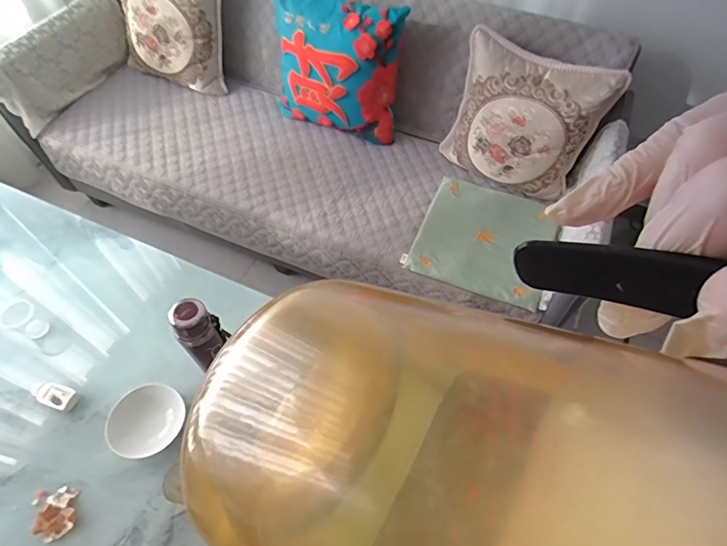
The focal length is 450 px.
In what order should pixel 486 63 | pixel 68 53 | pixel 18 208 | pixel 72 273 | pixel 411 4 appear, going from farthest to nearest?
pixel 72 273, pixel 18 208, pixel 68 53, pixel 411 4, pixel 486 63

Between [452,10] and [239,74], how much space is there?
892 millimetres

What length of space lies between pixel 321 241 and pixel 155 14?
1021 millimetres

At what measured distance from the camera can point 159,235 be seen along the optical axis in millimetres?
1925

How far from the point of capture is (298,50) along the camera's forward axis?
4.858 feet

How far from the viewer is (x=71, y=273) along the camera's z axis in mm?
2376

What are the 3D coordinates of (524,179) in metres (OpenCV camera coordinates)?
(0.522, -0.301, 1.437)

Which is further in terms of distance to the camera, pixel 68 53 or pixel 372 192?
pixel 68 53

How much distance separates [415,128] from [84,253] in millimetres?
1824

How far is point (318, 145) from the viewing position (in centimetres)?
166.2

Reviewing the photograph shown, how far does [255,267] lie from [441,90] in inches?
39.54

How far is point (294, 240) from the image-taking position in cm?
149.1

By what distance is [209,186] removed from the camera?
1.52 metres

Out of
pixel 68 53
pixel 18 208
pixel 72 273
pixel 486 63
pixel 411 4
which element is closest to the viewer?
pixel 486 63

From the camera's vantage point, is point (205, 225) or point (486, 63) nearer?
point (486, 63)

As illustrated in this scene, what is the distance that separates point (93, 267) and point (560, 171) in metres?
2.34

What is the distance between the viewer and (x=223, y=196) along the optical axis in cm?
149.1

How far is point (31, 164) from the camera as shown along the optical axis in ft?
6.30

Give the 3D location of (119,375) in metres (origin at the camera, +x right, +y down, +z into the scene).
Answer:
(-0.564, 0.238, 1.070)

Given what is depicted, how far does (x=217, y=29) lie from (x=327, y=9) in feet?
1.65

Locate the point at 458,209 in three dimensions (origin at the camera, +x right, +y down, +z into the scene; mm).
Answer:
(308, -205, 1449)

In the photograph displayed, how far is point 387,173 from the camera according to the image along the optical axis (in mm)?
1571

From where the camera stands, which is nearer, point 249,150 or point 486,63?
point 486,63
